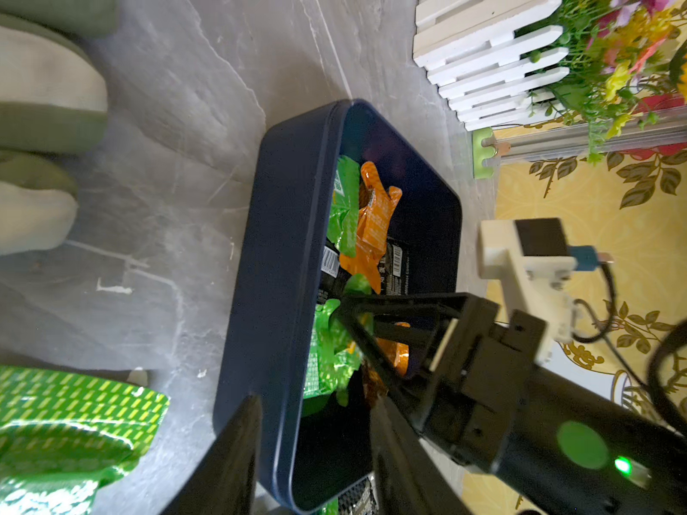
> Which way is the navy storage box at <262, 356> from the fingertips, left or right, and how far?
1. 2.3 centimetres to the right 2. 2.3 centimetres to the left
2. 2.3 centimetres to the left
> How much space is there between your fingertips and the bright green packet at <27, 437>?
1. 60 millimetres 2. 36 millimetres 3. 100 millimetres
3. 100 millimetres
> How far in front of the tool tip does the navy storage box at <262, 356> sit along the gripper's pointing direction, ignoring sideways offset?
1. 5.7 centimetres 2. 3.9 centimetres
2. 3.9 centimetres
